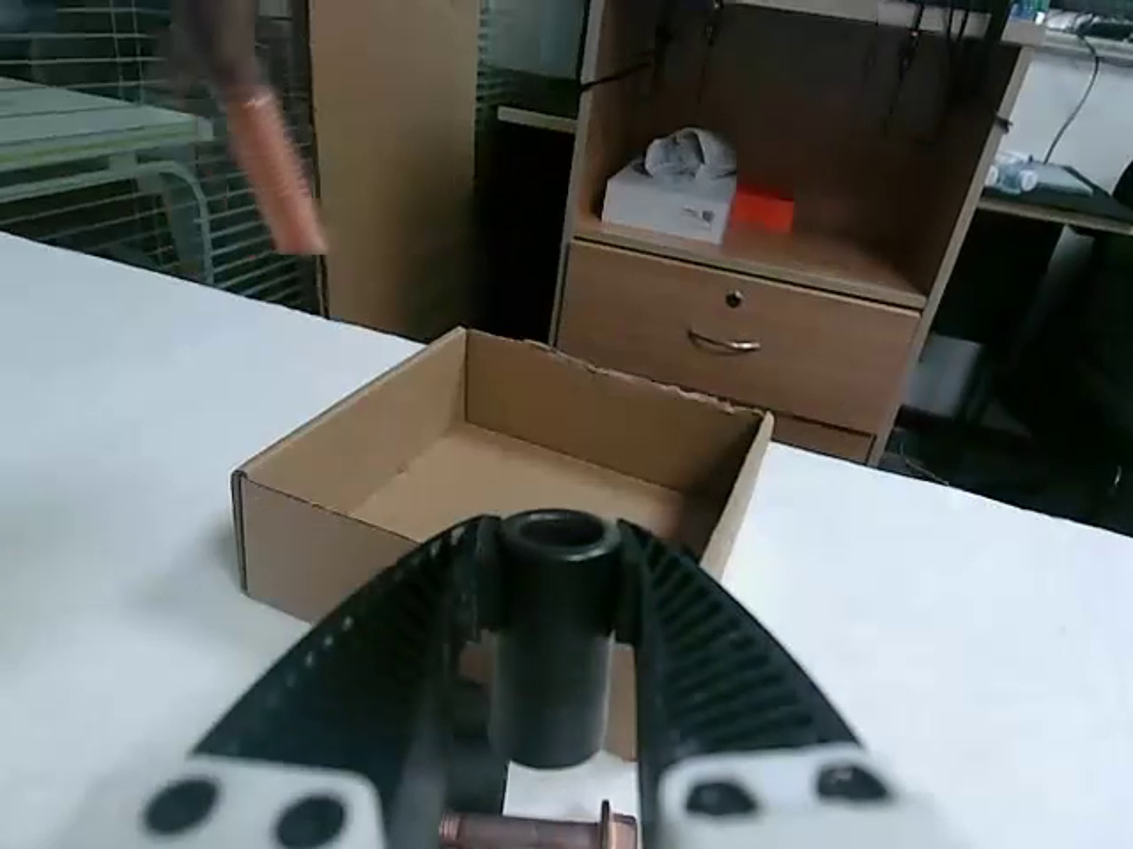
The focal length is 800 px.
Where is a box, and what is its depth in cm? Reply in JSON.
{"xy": [485, 423], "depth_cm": 40.1}
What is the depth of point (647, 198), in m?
1.17
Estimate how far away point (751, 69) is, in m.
1.24
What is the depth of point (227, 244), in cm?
111.3
